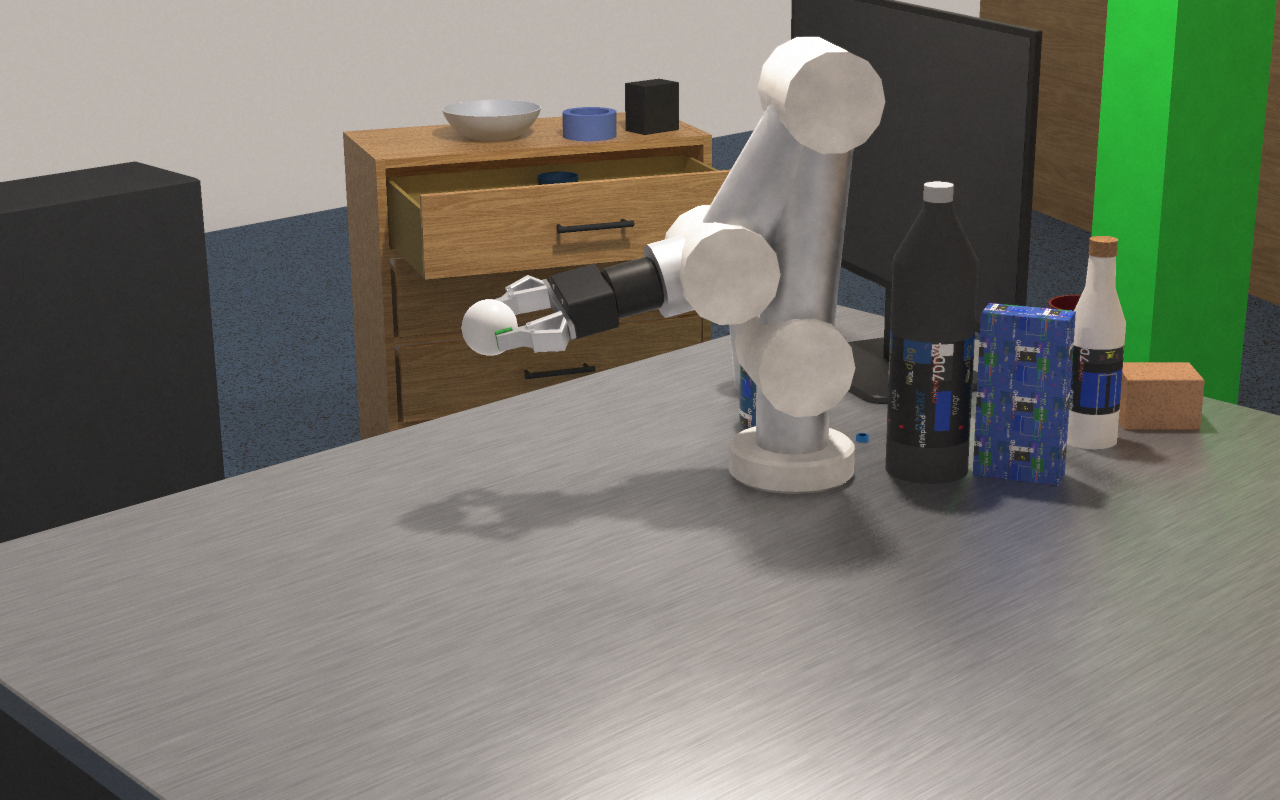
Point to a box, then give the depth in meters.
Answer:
(1161,396), 2.133 meters

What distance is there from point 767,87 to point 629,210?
1.470 metres

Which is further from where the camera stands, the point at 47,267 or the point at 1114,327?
the point at 47,267

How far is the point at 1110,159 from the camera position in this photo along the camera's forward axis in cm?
325.2

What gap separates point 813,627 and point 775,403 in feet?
1.118

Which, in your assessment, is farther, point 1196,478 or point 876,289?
point 876,289

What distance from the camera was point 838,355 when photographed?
6.338 feet

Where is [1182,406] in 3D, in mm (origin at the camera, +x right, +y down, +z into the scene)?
(614, 7, 2136)

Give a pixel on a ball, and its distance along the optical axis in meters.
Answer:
(486, 325), 1.886 meters

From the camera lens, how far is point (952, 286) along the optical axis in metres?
1.923

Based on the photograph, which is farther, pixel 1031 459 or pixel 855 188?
pixel 855 188

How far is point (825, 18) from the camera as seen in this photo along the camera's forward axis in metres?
2.389

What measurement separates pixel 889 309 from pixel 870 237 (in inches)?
3.66

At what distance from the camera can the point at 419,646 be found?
5.340ft

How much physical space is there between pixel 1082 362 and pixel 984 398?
15.2 cm

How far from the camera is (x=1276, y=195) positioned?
5602mm

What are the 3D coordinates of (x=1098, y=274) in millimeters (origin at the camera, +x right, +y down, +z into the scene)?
(496, -136, 2040)

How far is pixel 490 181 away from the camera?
358.8 centimetres

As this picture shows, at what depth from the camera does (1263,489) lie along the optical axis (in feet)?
6.452
